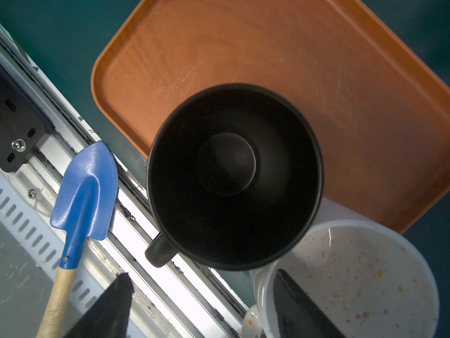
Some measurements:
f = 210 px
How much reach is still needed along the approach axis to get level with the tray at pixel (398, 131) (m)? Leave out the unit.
0.121
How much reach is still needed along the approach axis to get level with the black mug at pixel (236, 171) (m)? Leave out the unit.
0.111
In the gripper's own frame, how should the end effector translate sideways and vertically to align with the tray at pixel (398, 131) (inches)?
7.5 to the right, 1.1 up
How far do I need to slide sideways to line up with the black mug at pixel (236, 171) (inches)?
1.5 to the right
